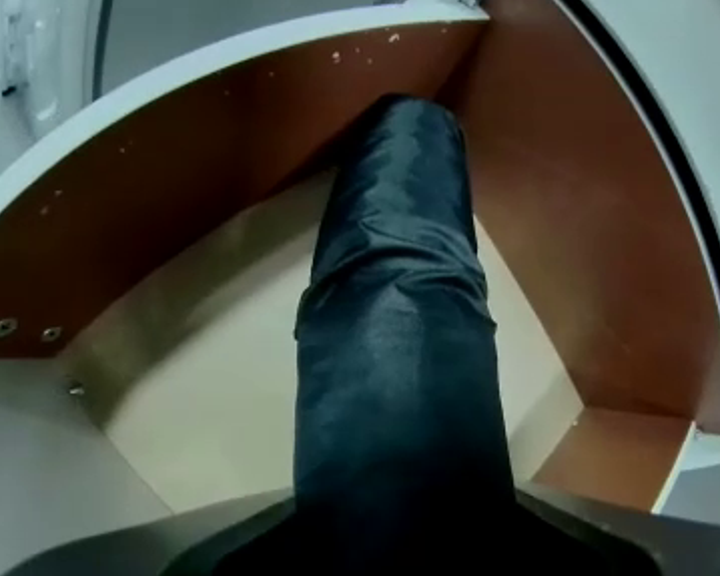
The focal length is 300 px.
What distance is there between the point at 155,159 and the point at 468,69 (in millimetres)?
160

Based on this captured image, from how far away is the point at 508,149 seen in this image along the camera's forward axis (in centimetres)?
16.0

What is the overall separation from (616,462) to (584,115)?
0.706 feet

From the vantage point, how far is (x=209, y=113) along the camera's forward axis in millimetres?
95

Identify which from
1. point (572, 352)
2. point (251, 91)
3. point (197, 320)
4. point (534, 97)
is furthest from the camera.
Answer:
point (572, 352)

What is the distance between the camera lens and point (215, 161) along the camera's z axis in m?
0.120

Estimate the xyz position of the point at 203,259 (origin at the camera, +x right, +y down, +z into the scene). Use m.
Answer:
(-0.087, -0.017, 0.166)

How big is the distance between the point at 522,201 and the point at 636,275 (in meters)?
0.081

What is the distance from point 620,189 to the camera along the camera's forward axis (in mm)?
114

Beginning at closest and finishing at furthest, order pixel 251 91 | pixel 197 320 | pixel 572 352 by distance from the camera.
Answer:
pixel 251 91 < pixel 197 320 < pixel 572 352

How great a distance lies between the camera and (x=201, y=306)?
0.161m

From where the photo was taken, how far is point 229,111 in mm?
100

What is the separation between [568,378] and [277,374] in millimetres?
226

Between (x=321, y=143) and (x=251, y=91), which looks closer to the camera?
(x=251, y=91)

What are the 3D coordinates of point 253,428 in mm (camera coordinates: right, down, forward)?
(-60, 75, 153)

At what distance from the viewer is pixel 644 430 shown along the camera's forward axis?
0.142 meters

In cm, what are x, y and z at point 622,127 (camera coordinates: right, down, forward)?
(11.1, -7.6, 9.9)

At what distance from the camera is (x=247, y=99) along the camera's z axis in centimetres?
10.0

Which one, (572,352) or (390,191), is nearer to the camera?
(390,191)

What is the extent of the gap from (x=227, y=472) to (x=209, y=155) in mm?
154

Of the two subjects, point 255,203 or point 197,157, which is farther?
point 255,203

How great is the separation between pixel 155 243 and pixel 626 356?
0.932 ft

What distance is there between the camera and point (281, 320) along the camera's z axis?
0.169m
